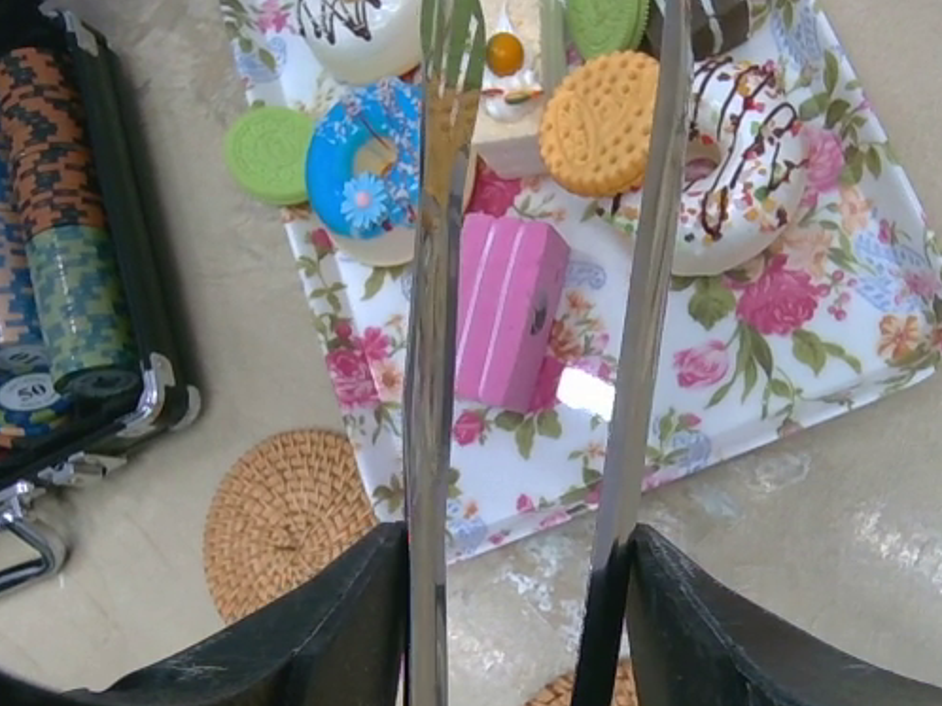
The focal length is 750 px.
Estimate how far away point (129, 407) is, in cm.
30.7
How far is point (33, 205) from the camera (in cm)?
31.9
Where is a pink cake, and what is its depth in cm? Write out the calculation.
Location: (515, 260)
Edge pixels: (494, 406), (518, 220)
Size in pixels = √((518 − 494)² + (406 − 220)²) = 188 px
True size ≈ 6.5 cm
Depth = focal length × true size / size in pixels = 750 × 6.5 / 188 = 25.9 cm
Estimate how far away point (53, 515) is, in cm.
36.4
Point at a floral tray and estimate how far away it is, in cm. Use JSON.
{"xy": [846, 315], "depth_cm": 24.5}
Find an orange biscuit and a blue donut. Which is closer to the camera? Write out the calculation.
Orange biscuit: at (594, 135), depth ≈ 23.5 cm
Blue donut: at (354, 203), depth ≈ 27.1 cm
Compare the depths: 23.5 < 27.1
Closer to the camera: orange biscuit
